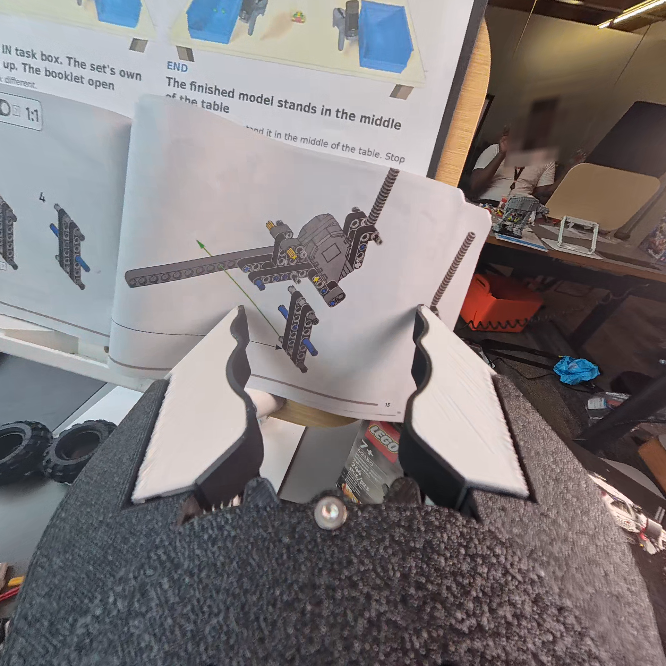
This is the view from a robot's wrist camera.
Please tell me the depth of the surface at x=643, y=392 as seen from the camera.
I'd say 32.0 cm.
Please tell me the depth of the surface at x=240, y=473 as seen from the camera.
I'd say 7.0 cm.
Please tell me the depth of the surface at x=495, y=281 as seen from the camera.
I'd say 177.6 cm.
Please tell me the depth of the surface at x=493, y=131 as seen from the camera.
I'd say 235.9 cm.
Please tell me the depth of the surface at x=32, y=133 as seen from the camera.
I'd say 15.2 cm.
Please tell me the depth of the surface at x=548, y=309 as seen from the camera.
I'd say 202.0 cm.
